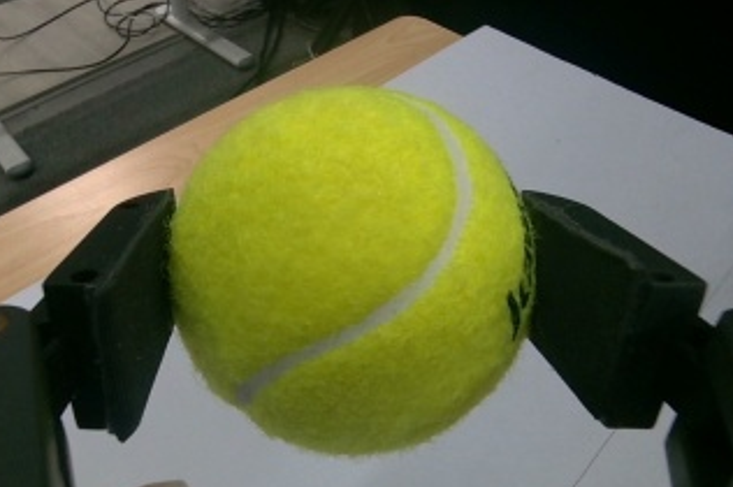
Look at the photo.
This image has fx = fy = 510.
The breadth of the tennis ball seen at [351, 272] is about 7 centimeters.
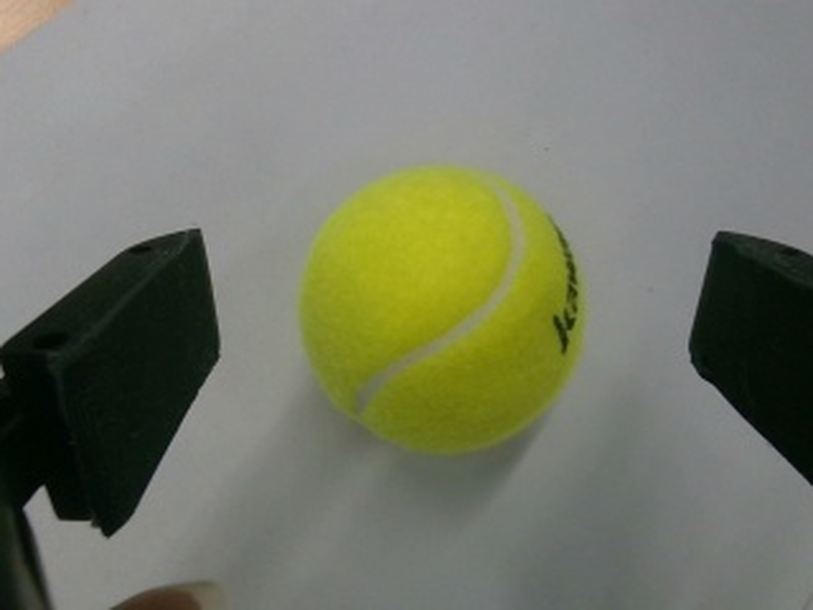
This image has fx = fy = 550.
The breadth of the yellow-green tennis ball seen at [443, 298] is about 6 centimeters.
